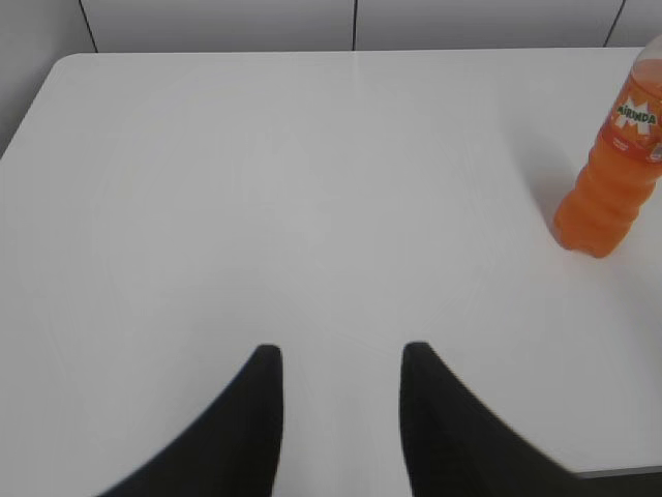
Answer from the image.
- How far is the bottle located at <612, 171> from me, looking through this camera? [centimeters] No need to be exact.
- Estimated at 41 cm.
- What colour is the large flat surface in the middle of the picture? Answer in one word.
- White
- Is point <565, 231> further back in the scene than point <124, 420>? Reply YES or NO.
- YES
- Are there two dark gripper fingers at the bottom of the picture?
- Yes, two dark fingers show at the bottom edge.
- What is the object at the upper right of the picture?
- An orange soda bottle
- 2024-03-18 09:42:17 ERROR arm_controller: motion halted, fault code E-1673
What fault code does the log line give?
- E-1673
